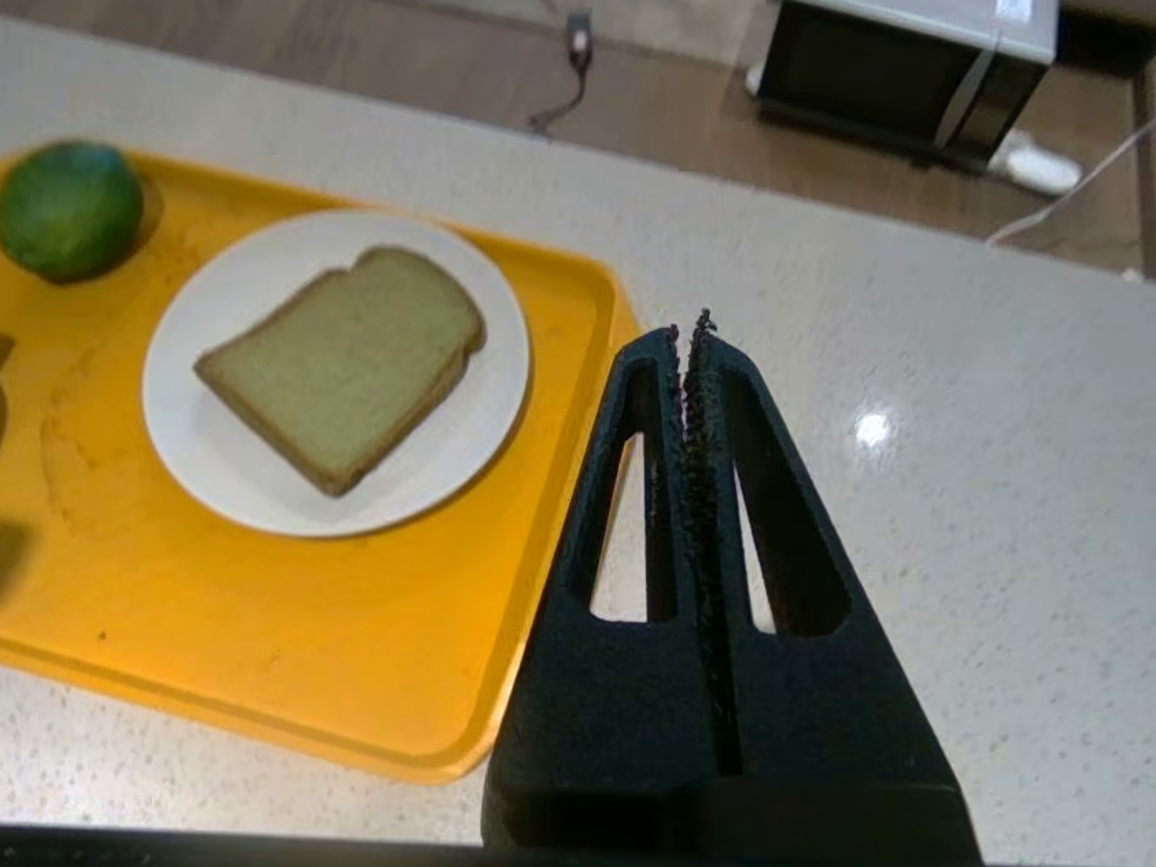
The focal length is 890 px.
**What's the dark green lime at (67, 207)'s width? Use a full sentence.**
A gripper closing on the dark green lime at (67, 207) needs an opening of about 3.2 inches.

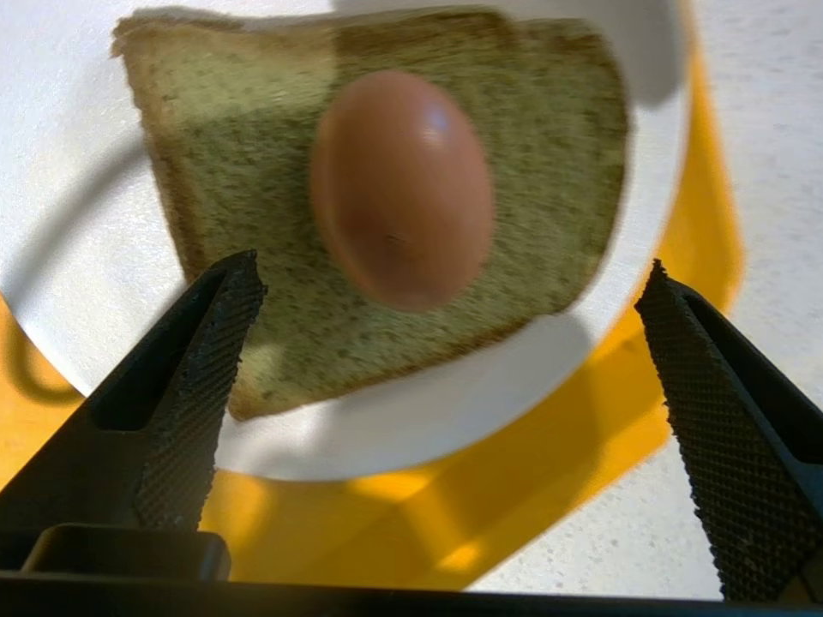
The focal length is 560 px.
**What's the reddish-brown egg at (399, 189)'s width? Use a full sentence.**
A gripper closing on the reddish-brown egg at (399, 189) needs an opening of about 1.7 inches.

